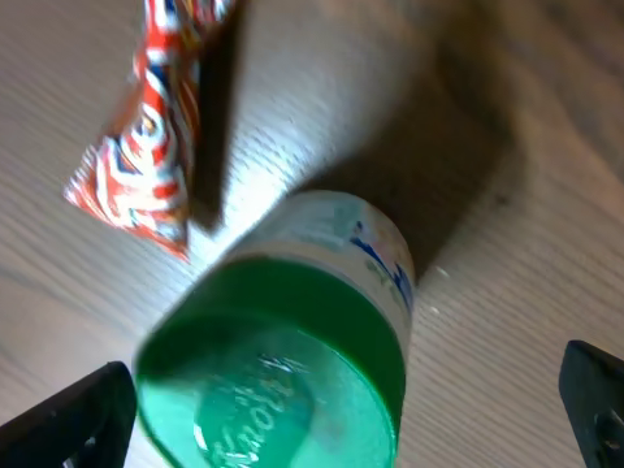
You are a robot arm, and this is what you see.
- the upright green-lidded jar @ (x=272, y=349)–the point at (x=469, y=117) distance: 9.8 centimetres.
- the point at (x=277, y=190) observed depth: 16.3 centimetres.
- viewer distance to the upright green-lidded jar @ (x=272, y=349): 8.6 centimetres.
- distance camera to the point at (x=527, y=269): 14.8 centimetres.
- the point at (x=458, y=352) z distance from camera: 17.0 centimetres.
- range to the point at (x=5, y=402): 26.8 centimetres.
